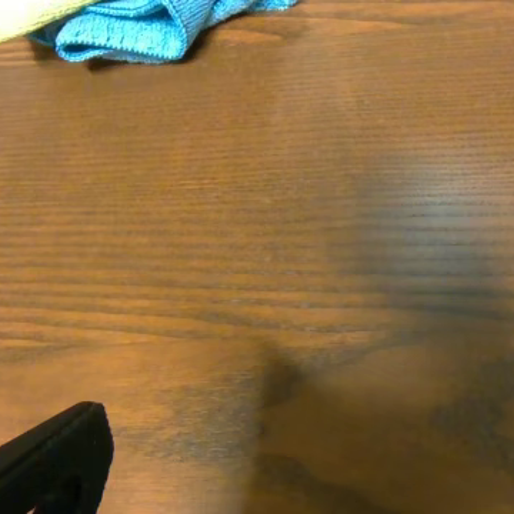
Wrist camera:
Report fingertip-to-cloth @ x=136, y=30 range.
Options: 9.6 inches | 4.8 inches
9.6 inches

